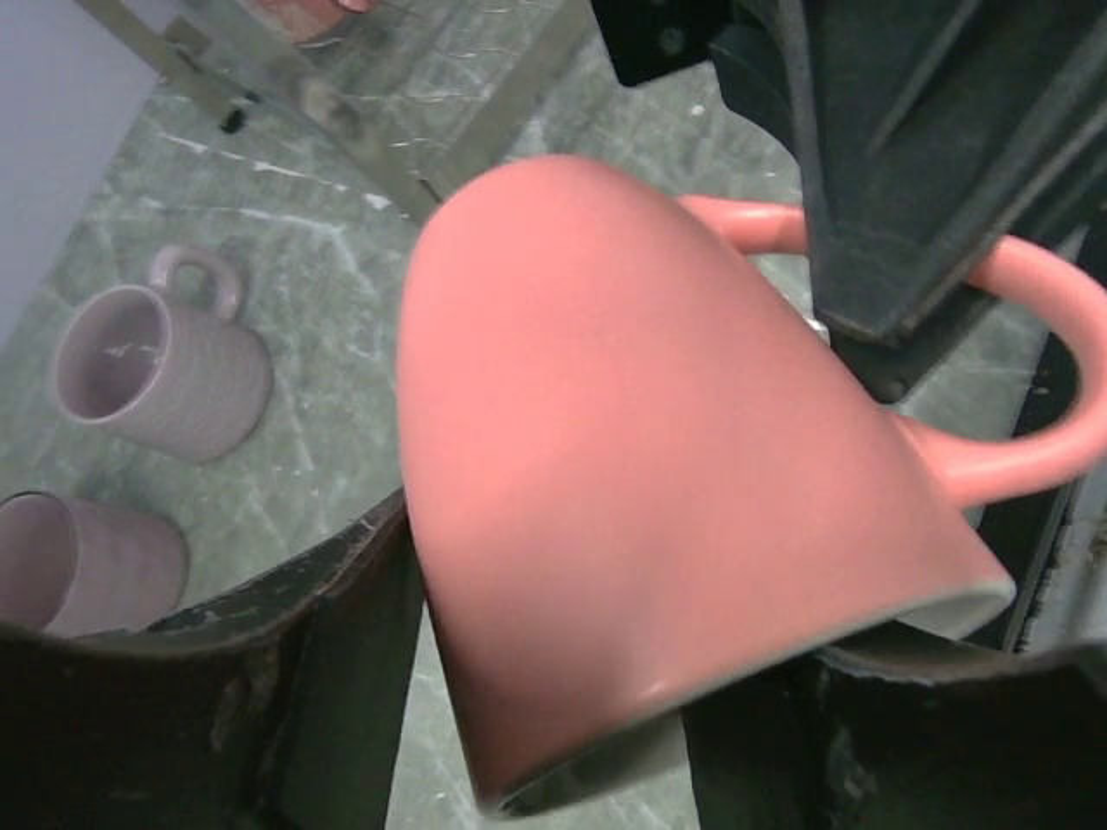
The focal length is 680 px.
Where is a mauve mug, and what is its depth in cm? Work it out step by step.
Position in the image: (116, 367)
Edges: (139, 442), (205, 251)
Size in pixels = √((205 - 139)² + (442 - 251)²) = 202 px
True size ≈ 13.1 cm
Distance = focal length × true size / size in pixels = 680 × 13.1 / 202 = 44.1 cm
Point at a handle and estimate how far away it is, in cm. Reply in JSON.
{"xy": [1021, 272], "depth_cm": 10.9}
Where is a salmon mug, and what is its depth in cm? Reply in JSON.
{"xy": [663, 500], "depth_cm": 8.5}
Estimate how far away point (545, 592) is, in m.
0.089
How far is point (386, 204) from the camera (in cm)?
48.4
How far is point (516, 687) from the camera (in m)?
0.090
